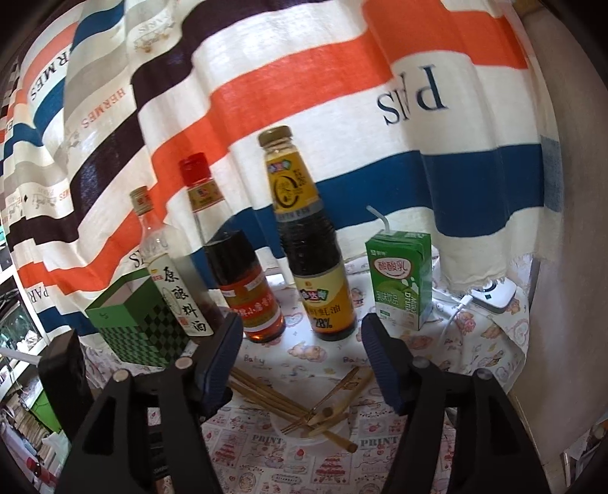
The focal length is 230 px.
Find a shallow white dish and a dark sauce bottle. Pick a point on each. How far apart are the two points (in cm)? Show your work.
Shallow white dish: at (293, 435), depth ≈ 20.7 cm
Dark sauce bottle: at (312, 266), depth ≈ 22.9 cm
Gap across the image ≈ 19.4 cm
Depth gap = 22.9 − 20.7 = 2.2 cm
Distance = √(gap across the image² + depth gap²) = √(19.4² + 2.2²) = 19.5 cm
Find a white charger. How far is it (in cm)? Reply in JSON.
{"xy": [494, 294], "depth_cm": 21.1}
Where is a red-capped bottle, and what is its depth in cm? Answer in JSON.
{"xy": [247, 292], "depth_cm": 27.3}
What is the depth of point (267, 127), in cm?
20.5
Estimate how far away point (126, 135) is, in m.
0.253
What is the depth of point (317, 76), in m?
0.180
